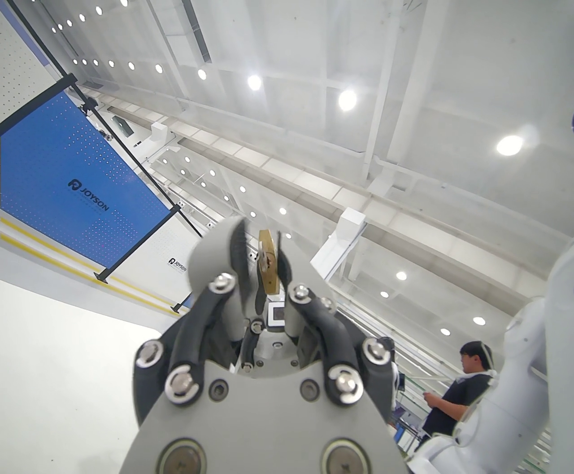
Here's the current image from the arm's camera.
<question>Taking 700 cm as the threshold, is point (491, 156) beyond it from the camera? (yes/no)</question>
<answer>no</answer>
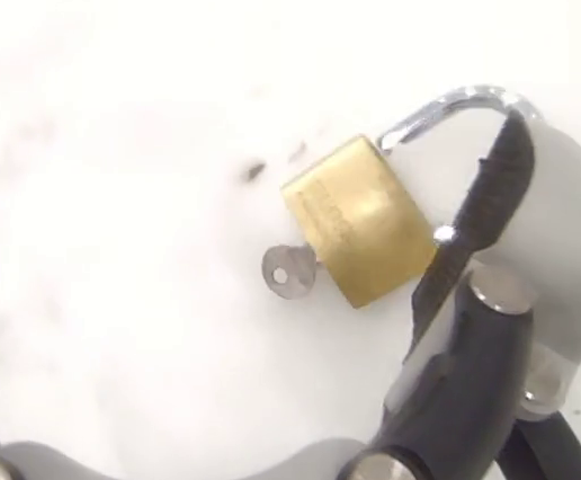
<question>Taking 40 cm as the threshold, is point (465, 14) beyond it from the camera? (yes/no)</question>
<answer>no</answer>
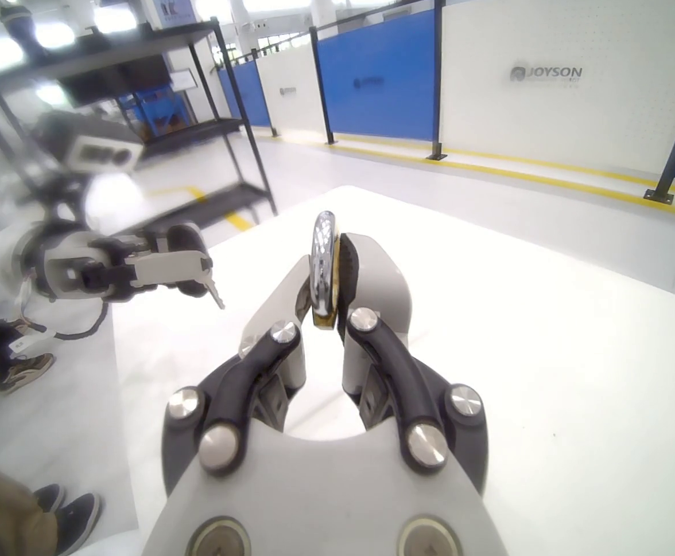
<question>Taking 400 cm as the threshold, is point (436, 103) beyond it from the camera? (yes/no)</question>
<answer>no</answer>
